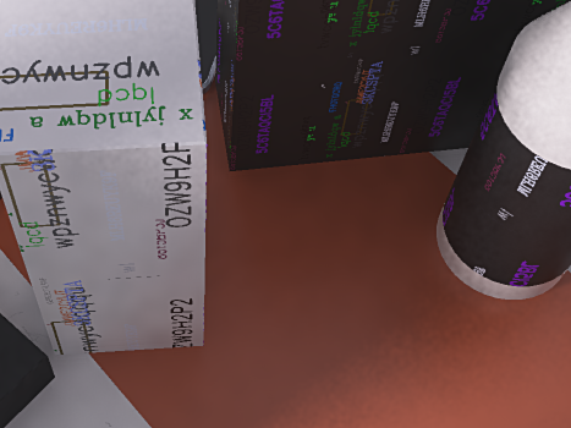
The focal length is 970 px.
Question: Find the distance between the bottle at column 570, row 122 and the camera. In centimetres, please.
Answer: 36.5 cm from the camera.

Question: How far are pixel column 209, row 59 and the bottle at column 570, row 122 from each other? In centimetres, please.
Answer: Approximately 22.9 cm.

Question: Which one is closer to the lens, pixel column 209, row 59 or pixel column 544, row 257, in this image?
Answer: Looks like pixel column 544, row 257.

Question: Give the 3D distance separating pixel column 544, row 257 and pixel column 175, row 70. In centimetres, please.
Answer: Roughly 20.6 cm.

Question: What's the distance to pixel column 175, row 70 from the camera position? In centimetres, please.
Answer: About 32.3 cm.

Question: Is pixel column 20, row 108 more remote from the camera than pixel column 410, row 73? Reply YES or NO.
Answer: NO

